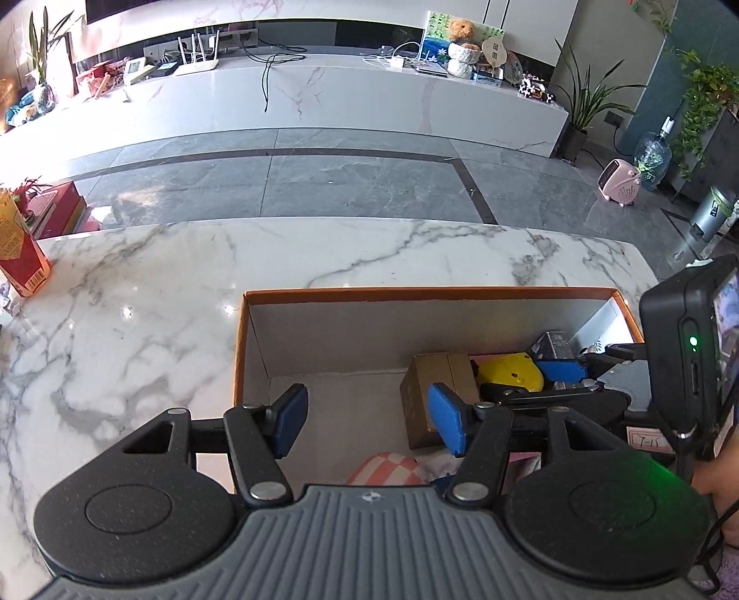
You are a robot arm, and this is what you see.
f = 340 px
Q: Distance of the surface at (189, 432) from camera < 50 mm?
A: No
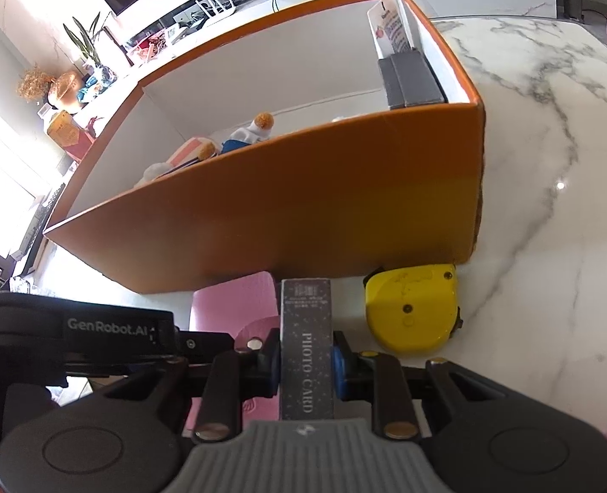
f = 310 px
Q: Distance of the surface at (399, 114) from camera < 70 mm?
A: No
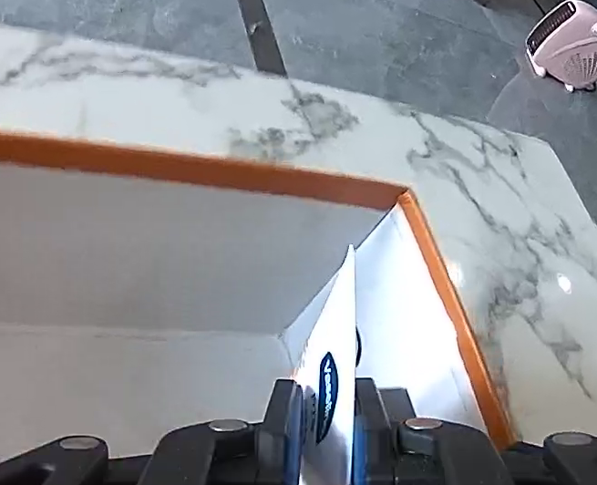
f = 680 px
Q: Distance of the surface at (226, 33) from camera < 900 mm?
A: No
